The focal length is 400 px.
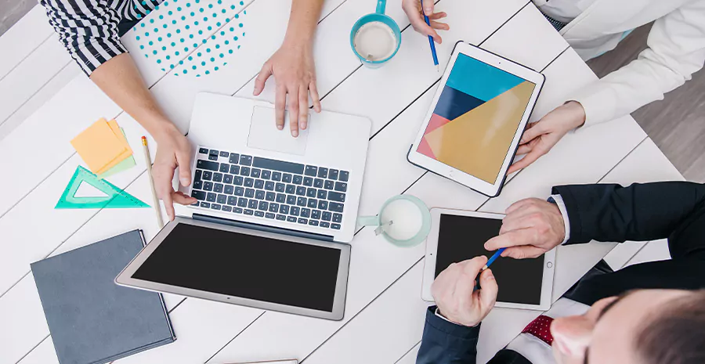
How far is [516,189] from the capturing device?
0.90 meters

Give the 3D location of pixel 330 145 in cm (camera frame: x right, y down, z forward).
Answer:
(-5, -8, 89)

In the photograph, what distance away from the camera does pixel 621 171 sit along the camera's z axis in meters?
0.91

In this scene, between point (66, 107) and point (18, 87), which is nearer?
point (66, 107)

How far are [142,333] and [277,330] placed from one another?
29 cm

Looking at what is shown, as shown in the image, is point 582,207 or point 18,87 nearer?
point 582,207

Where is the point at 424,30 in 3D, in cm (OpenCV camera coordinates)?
(16, -33, 88)

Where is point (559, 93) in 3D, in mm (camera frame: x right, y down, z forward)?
(470, -201, 915)

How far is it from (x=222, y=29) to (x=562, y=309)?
1008 millimetres

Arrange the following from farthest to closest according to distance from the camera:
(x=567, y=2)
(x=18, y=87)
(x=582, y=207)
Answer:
(x=18, y=87) > (x=567, y=2) > (x=582, y=207)

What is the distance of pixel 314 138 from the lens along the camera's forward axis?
0.89 metres

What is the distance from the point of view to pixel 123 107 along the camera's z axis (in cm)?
89

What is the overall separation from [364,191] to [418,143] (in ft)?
0.52

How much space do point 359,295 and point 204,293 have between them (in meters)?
0.33

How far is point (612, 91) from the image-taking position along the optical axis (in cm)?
87

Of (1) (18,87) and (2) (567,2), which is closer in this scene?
(2) (567,2)

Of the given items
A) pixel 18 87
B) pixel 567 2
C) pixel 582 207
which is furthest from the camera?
pixel 18 87

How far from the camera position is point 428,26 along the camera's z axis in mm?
869

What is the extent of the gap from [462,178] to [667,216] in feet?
1.43

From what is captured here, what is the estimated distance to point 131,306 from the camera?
870mm

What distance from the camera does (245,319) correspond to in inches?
34.9

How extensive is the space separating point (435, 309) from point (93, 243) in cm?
76

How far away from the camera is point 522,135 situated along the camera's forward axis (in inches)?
34.3
